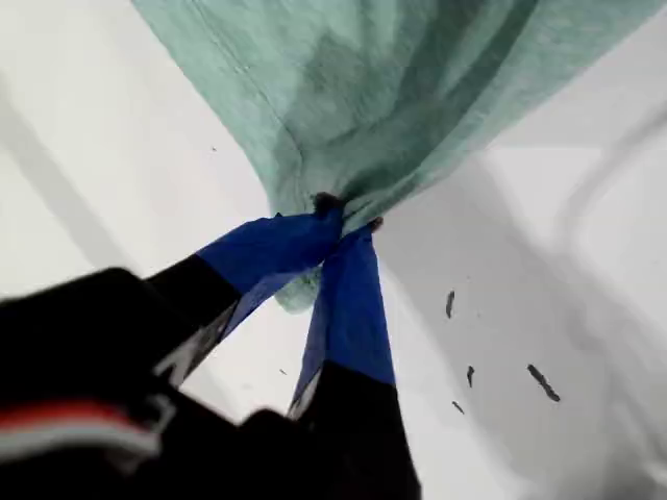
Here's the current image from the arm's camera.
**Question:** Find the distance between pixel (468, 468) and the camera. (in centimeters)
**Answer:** About 20.4 cm from the camera.

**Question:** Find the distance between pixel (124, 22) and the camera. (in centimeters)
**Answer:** It's 20.0 cm away.

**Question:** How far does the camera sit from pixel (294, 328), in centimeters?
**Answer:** Approximately 23.0 cm.

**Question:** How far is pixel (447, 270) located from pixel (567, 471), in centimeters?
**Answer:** I get 8.6 cm.

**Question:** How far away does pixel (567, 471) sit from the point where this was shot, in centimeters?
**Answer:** It's about 18.3 cm away.

